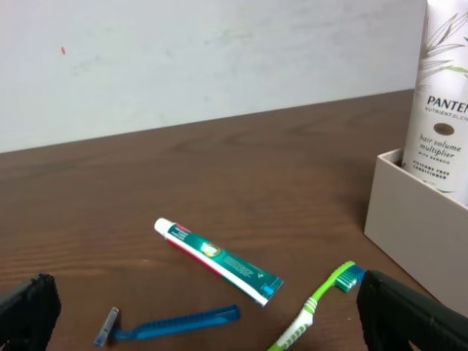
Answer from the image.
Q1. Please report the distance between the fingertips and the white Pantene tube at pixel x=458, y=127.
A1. Looks like 22.1 cm.

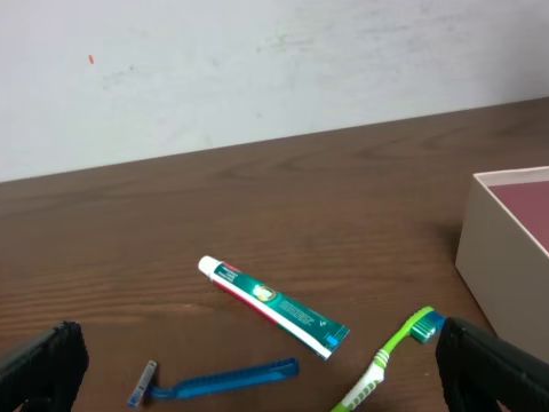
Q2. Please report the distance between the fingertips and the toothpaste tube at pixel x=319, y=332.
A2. Looks like 19.6 cm.

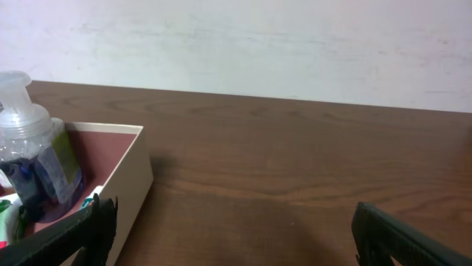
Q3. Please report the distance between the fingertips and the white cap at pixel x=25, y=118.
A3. Looks like 25.8 cm.

